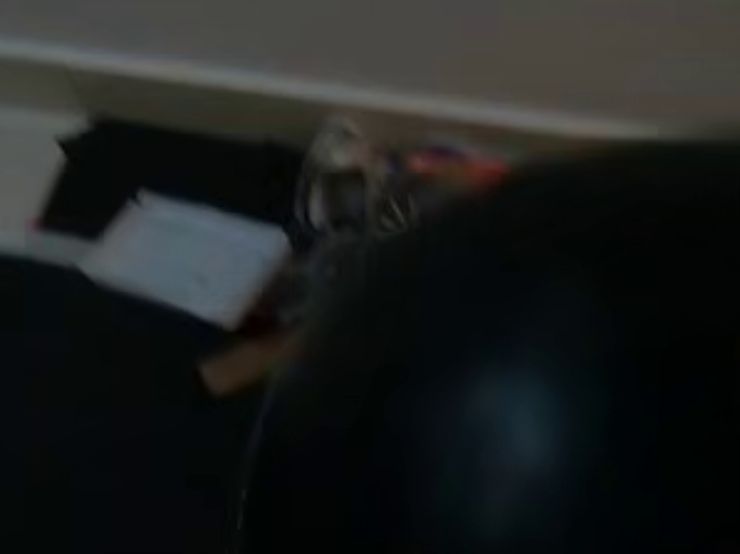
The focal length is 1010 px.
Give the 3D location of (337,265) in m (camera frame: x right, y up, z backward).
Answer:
(-0.024, 0.008, -0.742)

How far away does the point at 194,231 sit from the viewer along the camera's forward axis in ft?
2.557

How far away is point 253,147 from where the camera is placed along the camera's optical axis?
831 mm

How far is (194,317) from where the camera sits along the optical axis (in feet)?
2.526

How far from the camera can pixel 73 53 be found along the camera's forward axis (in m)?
0.810

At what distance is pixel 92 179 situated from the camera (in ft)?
2.736

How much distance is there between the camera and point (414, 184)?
2.478 feet

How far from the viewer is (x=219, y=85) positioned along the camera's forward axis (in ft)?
2.596

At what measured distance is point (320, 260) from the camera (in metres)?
0.745

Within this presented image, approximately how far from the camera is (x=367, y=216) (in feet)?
2.461
